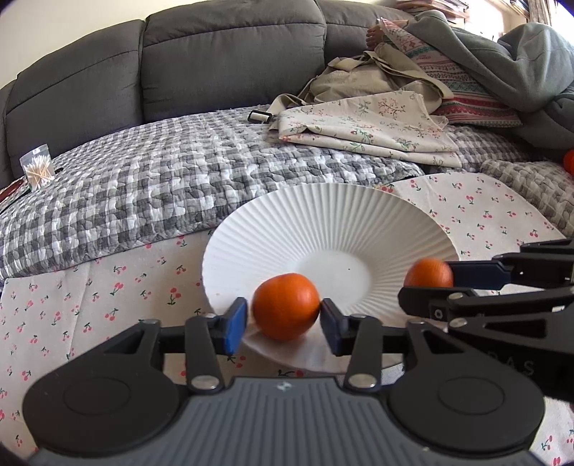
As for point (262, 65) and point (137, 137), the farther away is point (262, 65).
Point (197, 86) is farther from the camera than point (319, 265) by 38 centimetres.
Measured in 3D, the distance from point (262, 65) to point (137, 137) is 40 centimetres.
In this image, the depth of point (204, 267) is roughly 20 centimetres.
